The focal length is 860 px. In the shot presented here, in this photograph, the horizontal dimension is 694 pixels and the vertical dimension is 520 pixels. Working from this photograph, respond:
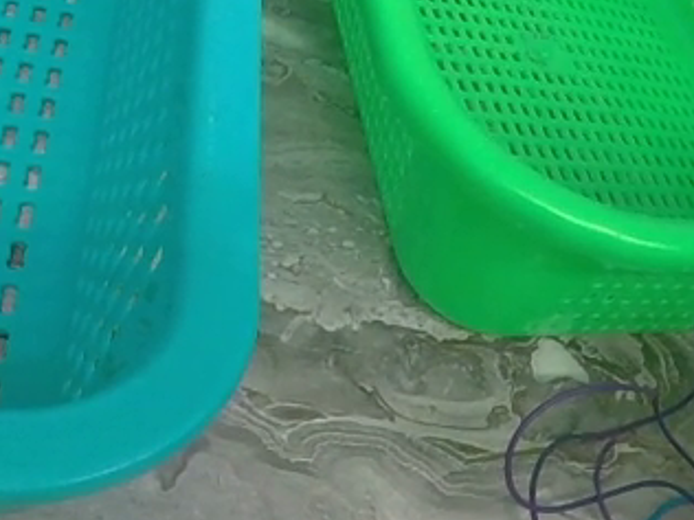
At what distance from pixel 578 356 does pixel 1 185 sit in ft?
0.632

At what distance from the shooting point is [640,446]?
0.910ft

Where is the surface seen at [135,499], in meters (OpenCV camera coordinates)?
(-0.054, 0.061, 0.227)

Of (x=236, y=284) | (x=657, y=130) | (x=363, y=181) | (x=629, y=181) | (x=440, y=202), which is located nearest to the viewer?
(x=236, y=284)

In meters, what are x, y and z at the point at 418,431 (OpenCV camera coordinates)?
(0.022, 0.052, 0.260)

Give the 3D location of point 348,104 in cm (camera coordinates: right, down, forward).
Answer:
(0.1, -6.1, 34.2)

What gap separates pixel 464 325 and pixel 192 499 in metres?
0.101

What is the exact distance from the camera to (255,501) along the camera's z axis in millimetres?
235

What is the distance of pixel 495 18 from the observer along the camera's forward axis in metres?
0.401

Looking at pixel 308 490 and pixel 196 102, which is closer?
pixel 196 102

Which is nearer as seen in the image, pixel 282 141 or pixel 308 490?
pixel 308 490

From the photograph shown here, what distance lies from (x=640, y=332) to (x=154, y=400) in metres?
0.226

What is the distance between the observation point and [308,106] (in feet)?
1.098

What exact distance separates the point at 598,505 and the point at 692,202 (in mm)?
157

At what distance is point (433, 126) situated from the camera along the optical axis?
0.656 ft

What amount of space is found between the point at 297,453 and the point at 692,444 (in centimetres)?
13.8

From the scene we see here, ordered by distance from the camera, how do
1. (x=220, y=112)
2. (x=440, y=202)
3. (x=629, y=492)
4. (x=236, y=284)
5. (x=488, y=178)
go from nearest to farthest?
(x=236, y=284), (x=220, y=112), (x=488, y=178), (x=440, y=202), (x=629, y=492)

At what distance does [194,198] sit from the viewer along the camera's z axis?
0.510ft

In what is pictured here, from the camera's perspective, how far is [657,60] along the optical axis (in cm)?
42.0

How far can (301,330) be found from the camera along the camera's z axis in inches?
10.73

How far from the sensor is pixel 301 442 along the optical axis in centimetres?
24.9

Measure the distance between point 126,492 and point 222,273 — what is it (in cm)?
10.6

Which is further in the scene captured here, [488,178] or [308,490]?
[308,490]
